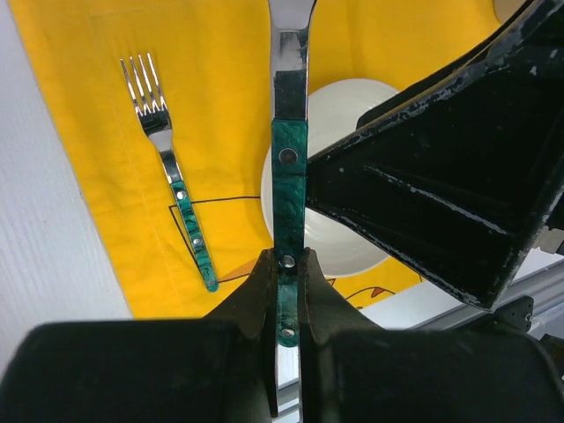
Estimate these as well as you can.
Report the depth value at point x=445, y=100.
9.2 cm.
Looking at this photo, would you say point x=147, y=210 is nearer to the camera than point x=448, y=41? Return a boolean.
True
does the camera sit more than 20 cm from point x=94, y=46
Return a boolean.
True
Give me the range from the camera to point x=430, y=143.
9.9 cm.
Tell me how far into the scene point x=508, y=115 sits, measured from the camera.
8.6 cm.
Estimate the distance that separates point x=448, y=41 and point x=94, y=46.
34.4 cm.
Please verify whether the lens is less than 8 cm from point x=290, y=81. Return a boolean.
False
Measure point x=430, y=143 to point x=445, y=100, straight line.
1.2 cm.
